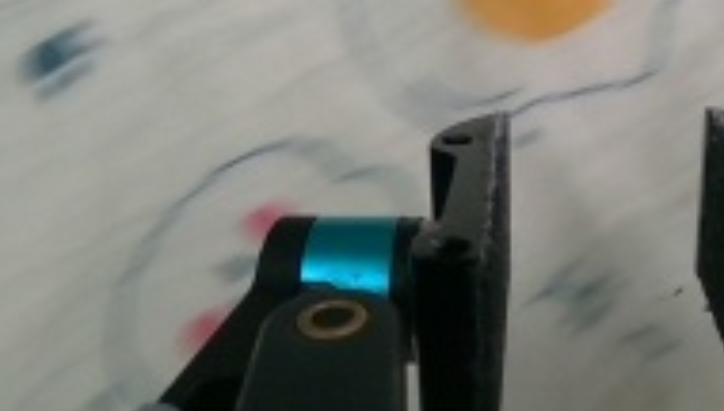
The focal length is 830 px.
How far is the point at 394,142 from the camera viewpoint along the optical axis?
0.529ft

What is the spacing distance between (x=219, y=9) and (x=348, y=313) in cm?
12.7

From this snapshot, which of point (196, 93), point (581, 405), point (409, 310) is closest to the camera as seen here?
point (409, 310)

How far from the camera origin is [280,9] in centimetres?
18.3

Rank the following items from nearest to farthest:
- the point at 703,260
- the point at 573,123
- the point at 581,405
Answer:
the point at 703,260
the point at 581,405
the point at 573,123

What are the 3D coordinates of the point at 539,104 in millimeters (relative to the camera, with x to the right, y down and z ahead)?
(35, -20, 158)

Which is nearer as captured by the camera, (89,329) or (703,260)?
(703,260)

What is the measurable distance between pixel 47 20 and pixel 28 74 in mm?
14

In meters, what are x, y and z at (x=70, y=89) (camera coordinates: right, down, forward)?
(-0.059, -0.025, 0.185)

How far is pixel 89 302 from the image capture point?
0.529 feet

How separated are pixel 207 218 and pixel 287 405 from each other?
0.340ft

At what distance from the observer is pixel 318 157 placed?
0.537 ft

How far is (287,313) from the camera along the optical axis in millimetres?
74

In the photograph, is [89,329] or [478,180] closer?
[478,180]

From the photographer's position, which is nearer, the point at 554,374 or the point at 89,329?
the point at 554,374

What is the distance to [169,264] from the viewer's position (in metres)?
0.161

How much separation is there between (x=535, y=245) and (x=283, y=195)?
0.049 meters

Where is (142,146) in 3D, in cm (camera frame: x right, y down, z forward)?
(-4.2, -1.2, 17.4)

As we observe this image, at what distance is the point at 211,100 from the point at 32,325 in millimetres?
52

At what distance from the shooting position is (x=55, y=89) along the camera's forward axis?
186mm

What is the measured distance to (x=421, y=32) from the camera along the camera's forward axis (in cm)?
17.2

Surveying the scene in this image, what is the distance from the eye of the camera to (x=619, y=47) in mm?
159

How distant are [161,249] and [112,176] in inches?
0.80
